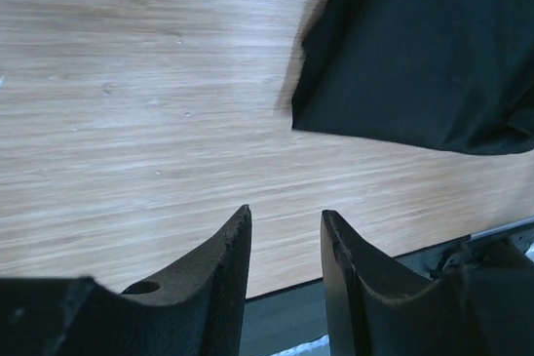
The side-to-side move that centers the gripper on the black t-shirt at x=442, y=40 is 110 millimetres to the right.
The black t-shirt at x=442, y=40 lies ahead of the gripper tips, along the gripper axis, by 164 millimetres.
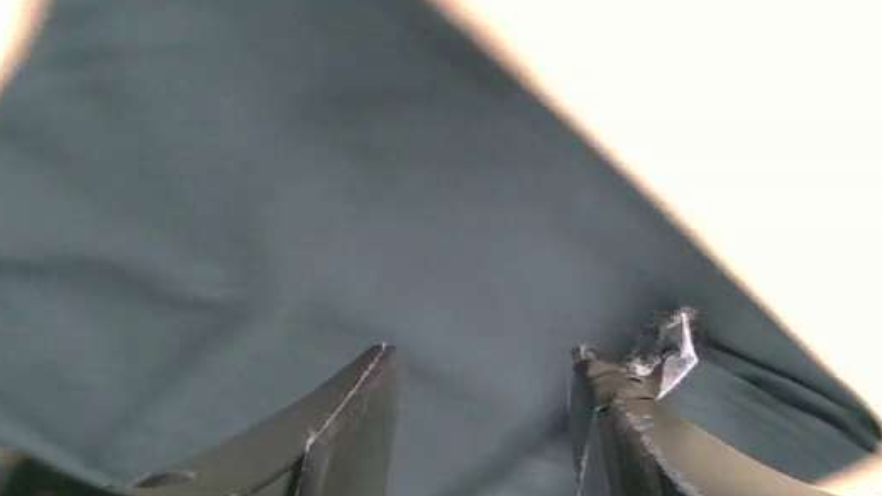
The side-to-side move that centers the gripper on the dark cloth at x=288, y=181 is 58 millimetres to the left.
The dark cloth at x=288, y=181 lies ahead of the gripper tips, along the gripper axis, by 65 millimetres.
